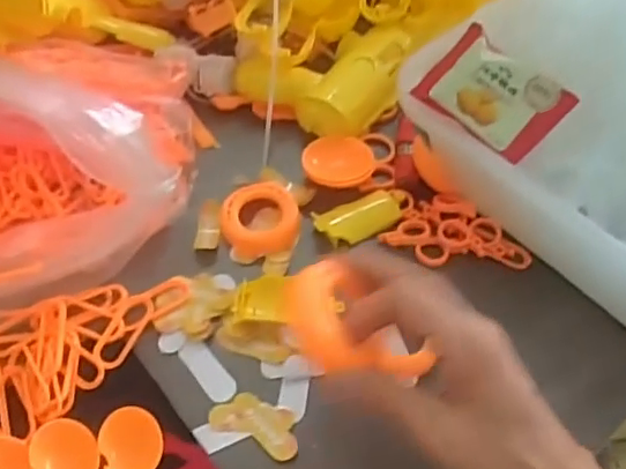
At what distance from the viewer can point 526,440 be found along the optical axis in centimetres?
27.0

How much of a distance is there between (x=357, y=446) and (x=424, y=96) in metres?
0.23

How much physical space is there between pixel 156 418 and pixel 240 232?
14.9cm

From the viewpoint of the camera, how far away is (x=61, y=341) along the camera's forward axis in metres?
0.42

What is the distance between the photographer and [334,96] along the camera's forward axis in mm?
535

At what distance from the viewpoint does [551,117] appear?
1.402 ft

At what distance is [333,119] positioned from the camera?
0.53m

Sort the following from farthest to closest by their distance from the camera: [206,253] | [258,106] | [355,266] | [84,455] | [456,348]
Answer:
[258,106] → [206,253] → [84,455] → [355,266] → [456,348]

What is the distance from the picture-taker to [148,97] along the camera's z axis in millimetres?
511

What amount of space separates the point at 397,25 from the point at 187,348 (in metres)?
0.34

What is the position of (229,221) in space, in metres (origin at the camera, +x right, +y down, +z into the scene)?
(-0.061, -0.010, 0.483)

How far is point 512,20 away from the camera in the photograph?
0.48m

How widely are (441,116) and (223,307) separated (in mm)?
196

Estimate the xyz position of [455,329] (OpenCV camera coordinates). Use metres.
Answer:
(0.062, 0.041, 0.284)

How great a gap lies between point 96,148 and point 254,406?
0.596 ft

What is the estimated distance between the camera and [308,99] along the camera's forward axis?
542mm

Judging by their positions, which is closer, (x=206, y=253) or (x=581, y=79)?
(x=581, y=79)

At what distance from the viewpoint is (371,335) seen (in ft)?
1.00

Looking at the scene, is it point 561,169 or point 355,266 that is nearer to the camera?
point 355,266

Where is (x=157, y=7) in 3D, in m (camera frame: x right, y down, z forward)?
(-0.145, -0.211, 0.613)

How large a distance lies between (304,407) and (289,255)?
11.6cm

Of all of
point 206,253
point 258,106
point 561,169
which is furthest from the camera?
point 258,106

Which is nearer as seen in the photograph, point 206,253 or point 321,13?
point 206,253
